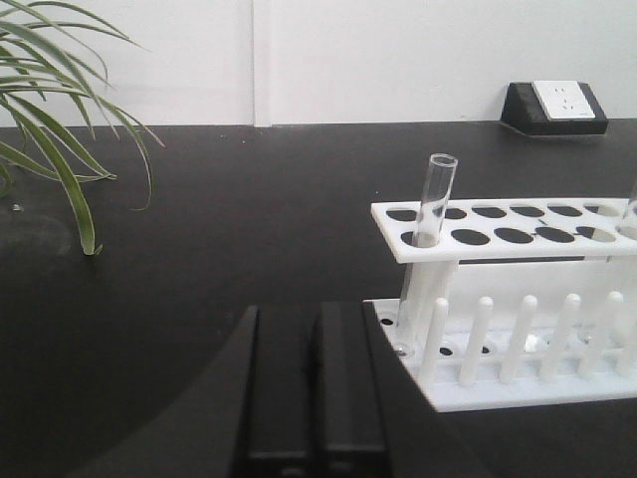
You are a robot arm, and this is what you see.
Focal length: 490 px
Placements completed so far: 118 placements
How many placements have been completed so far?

118 placements

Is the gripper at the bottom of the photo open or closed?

The gripper appears to be closed.

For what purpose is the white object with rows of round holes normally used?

Holding test tubes upright

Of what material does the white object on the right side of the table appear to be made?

Plastic

the depth at the white rack at 518,239, in centimeters? Number only.

31.7

